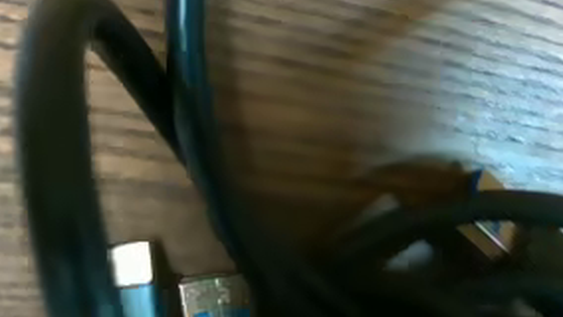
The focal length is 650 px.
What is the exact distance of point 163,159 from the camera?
3.90 inches

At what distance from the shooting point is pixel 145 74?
9.1 centimetres

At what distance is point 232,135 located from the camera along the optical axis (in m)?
0.10

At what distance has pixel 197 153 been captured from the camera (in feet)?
0.31

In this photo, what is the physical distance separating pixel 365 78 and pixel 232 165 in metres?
0.03

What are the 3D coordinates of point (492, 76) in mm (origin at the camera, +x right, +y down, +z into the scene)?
(37, -14, 119)

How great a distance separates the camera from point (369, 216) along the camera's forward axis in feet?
0.38

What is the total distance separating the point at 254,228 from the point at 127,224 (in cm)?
2.0

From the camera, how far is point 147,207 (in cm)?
10.0

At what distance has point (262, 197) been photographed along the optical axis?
4.22 inches

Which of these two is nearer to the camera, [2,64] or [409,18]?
[2,64]

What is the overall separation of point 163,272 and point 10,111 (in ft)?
0.11

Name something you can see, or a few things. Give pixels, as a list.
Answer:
- cables (62, 248)

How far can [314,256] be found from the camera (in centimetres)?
11.0

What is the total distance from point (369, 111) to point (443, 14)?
20 mm

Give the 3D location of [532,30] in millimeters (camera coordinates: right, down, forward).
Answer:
(44, -23, 120)

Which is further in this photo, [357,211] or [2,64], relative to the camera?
[357,211]
